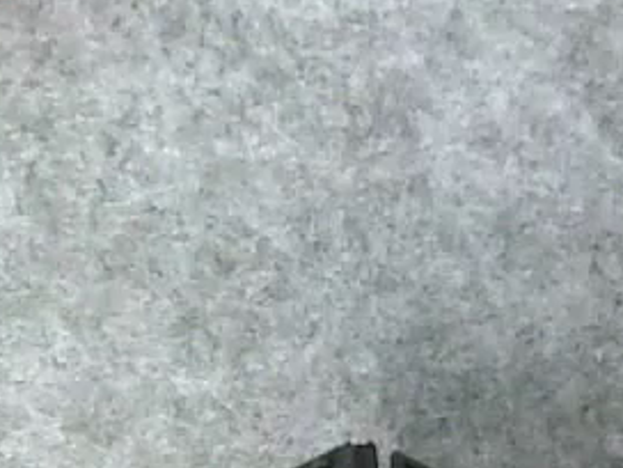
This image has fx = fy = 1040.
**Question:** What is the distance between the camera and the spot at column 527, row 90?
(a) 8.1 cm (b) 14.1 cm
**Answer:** (b) 14.1 cm

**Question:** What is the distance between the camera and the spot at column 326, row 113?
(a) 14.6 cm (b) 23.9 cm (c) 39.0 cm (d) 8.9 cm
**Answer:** (a) 14.6 cm

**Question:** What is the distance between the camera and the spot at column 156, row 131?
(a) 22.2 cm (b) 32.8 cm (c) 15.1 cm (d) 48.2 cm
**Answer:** (c) 15.1 cm

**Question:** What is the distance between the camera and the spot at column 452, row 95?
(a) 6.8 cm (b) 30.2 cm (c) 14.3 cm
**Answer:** (c) 14.3 cm

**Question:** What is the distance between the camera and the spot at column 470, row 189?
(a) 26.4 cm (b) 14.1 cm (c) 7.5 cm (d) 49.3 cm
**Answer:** (b) 14.1 cm

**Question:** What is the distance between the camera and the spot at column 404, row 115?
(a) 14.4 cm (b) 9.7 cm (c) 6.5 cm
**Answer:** (a) 14.4 cm

